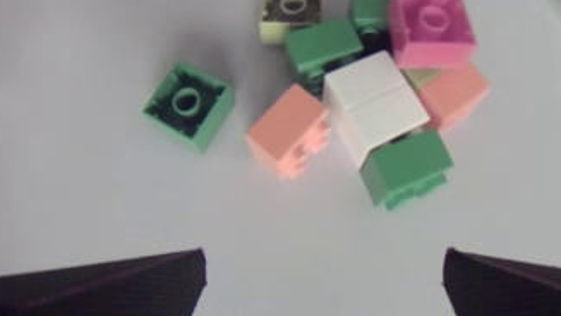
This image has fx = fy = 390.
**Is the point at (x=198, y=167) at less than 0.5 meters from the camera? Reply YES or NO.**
YES

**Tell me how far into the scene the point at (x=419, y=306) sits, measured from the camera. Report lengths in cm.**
16.4 centimeters

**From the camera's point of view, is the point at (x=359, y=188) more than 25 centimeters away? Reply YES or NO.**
NO

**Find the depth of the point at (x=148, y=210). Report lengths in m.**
0.184 meters

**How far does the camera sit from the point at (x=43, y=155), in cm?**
19.6 centimeters

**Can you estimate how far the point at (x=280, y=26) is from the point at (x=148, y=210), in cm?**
11.1 centimeters

